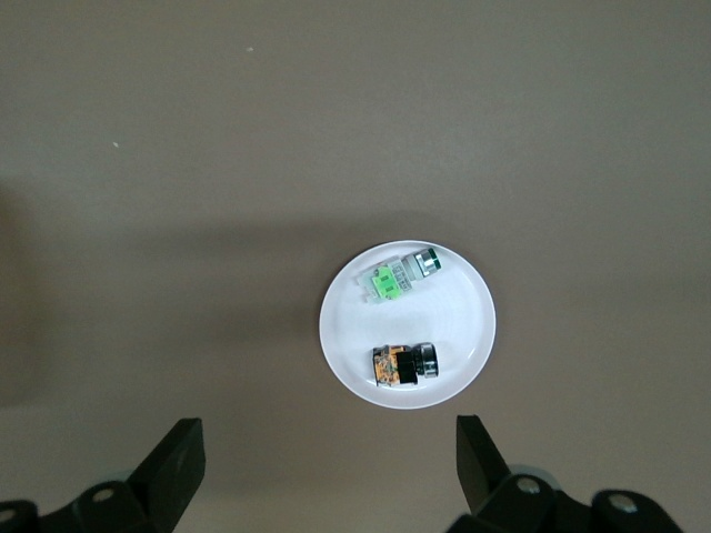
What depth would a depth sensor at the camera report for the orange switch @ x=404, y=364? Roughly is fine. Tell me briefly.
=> Relative to the camera, the orange switch @ x=404, y=364 sits at a depth of 451 millimeters.
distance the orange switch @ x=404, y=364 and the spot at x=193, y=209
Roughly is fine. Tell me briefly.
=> Straight-line distance, the orange switch @ x=404, y=364 to the spot at x=193, y=209: 274 millimeters.
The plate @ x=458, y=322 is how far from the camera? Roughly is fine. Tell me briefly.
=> From where the picture was taken, the plate @ x=458, y=322 is about 460 millimeters away.
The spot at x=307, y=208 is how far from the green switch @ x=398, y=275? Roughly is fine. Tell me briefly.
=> Between the green switch @ x=398, y=275 and the spot at x=307, y=208, the distance is 118 millimeters.
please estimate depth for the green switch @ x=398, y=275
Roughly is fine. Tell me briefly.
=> The green switch @ x=398, y=275 sits 427 millimeters from the camera.
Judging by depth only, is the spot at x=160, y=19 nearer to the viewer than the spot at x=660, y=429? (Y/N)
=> Y.
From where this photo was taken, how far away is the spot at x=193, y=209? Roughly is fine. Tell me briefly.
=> Looking through the camera, the spot at x=193, y=209 is about 447 millimeters away.
